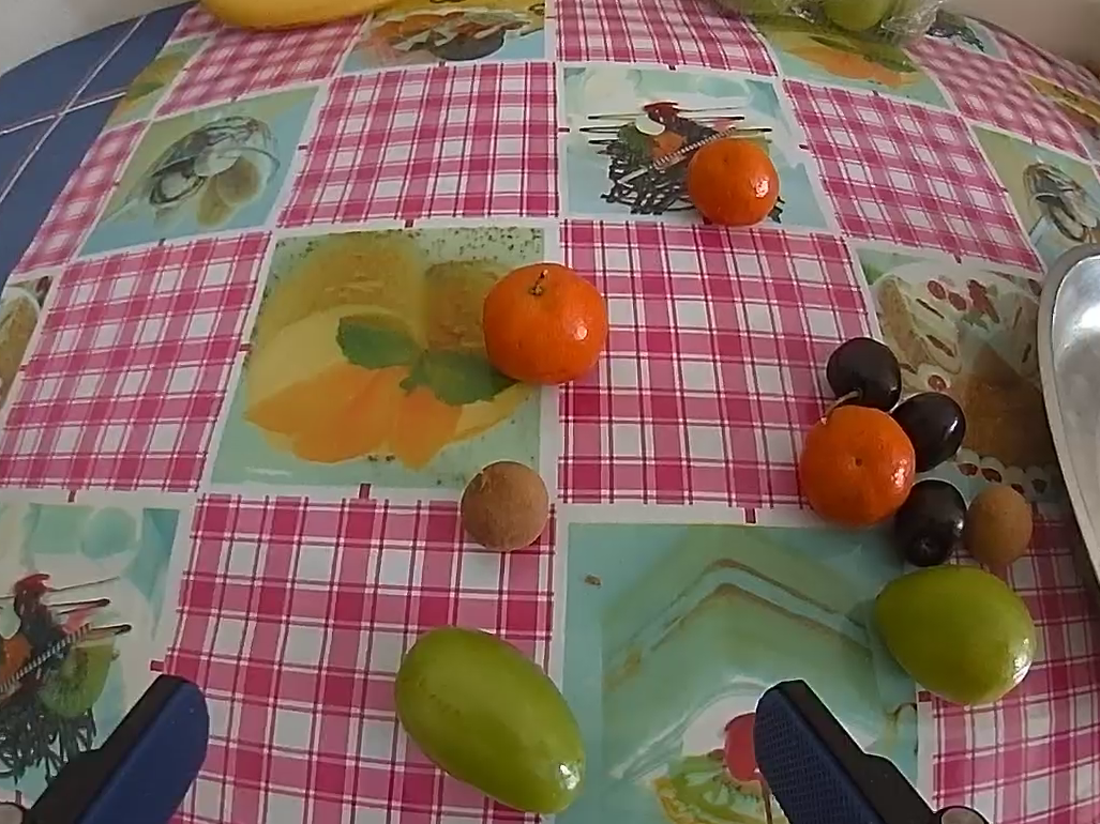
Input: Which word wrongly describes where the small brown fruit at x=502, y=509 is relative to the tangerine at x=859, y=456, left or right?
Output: right
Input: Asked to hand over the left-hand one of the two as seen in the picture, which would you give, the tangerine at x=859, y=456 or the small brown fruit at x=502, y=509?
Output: the small brown fruit
